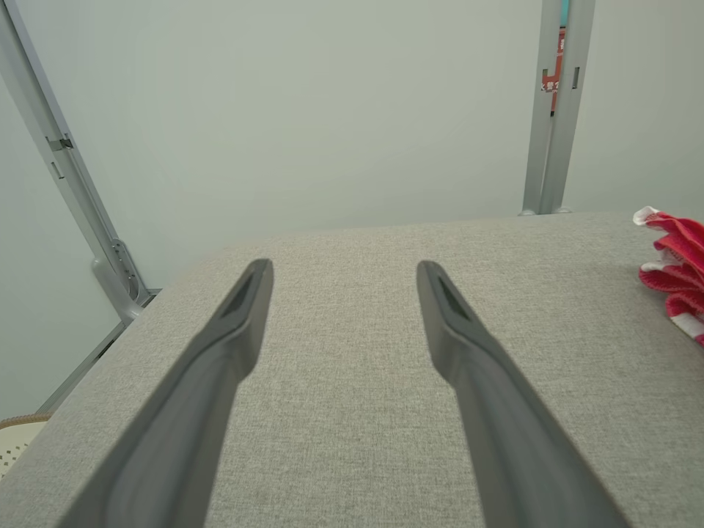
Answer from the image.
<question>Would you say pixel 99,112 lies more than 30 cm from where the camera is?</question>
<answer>yes</answer>
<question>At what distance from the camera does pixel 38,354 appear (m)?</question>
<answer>Depth: 0.632 m.</answer>
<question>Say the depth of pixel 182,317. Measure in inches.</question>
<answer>About 14.2 in from the camera.</answer>
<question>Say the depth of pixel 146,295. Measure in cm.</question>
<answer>Around 95.2 cm.</answer>
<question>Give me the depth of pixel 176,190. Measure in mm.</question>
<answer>795 mm.</answer>
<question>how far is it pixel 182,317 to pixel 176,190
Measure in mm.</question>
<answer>About 540 mm apart.</answer>
